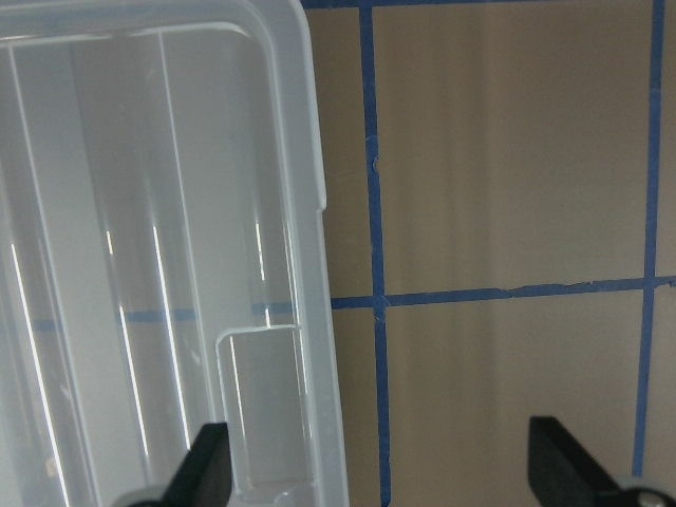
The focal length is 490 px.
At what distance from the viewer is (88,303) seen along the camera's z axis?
0.404 meters

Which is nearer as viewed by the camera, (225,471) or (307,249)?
(225,471)

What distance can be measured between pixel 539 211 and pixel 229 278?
26.8cm

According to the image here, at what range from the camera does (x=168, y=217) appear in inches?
15.65

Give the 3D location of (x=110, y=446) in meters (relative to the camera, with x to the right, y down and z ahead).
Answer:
(-0.205, 0.172, 0.427)

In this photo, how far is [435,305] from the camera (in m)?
0.424

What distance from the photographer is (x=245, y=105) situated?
0.387m

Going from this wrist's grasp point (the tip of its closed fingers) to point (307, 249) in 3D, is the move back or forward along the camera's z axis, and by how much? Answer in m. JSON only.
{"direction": "forward", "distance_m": 0.071}

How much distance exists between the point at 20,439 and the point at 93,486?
7.4 cm

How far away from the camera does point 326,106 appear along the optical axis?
1.282 ft

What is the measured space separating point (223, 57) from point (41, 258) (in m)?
0.219

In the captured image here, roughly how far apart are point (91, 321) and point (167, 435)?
0.393ft

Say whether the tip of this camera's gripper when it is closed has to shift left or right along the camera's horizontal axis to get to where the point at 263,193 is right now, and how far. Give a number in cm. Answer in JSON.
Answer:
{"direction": "left", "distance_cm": 7.7}

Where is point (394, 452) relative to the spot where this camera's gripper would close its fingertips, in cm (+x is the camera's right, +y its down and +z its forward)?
(3.5, 12.5, 28.6)

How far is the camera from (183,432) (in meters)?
0.429

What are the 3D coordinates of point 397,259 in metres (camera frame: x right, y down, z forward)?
(0.045, 0.008, 0.415)

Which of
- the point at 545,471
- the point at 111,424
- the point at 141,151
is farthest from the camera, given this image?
the point at 111,424

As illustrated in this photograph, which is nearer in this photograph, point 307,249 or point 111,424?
point 307,249

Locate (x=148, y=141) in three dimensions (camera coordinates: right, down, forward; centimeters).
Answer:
(-15.5, -8.7, 38.6)

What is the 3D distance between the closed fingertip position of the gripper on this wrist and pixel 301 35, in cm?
16.3

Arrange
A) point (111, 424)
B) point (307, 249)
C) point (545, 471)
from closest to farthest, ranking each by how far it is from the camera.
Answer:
point (545, 471), point (307, 249), point (111, 424)

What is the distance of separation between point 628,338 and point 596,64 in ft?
0.789

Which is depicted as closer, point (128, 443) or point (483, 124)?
point (483, 124)

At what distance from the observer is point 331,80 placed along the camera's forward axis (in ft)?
1.270

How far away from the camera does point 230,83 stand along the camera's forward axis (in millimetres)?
383

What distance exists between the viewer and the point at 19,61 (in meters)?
0.370

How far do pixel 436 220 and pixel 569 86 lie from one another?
15.3cm
